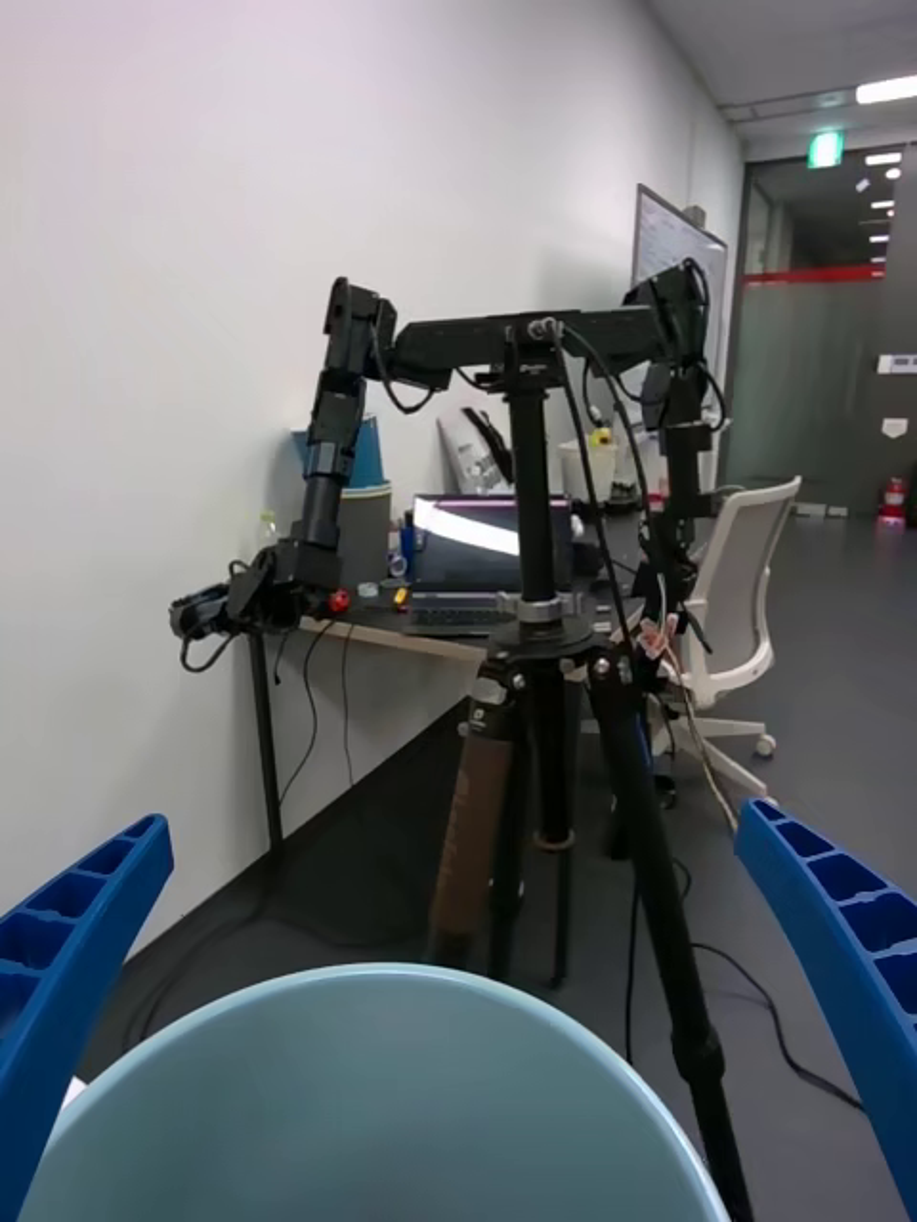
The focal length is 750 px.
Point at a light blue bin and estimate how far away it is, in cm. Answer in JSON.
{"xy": [373, 1093], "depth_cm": 22.2}
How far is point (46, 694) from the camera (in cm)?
129.4
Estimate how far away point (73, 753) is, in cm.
135.5
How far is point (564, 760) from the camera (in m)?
0.736
